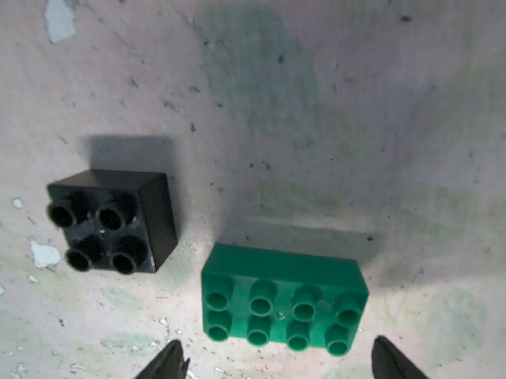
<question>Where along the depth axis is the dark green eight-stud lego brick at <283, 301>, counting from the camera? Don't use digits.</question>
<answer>nine centimetres</answer>
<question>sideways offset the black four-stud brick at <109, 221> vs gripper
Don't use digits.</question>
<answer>six centimetres to the left</answer>
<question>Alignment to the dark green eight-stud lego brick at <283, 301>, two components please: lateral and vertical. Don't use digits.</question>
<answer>zero centimetres to the right, two centimetres up</answer>
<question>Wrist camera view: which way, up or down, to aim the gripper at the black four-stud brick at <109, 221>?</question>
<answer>up</answer>
